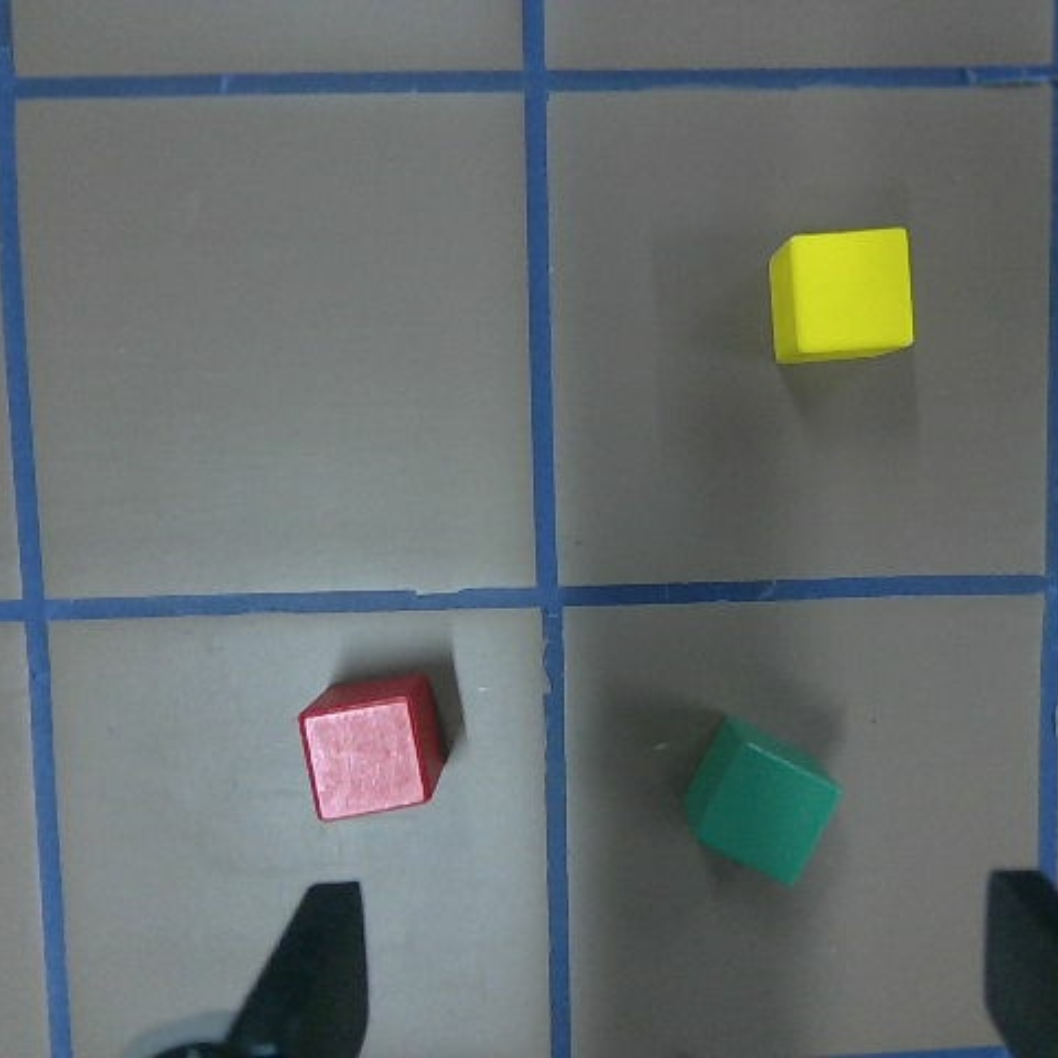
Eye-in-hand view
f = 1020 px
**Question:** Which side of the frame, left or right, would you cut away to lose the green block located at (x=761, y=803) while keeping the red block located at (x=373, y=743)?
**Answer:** right

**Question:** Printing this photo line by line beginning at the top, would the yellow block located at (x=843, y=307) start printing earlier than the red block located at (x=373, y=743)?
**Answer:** yes

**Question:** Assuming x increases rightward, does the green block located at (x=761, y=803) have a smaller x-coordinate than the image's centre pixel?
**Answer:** no

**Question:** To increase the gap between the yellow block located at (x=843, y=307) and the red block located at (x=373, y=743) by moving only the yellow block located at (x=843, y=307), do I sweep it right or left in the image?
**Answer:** right

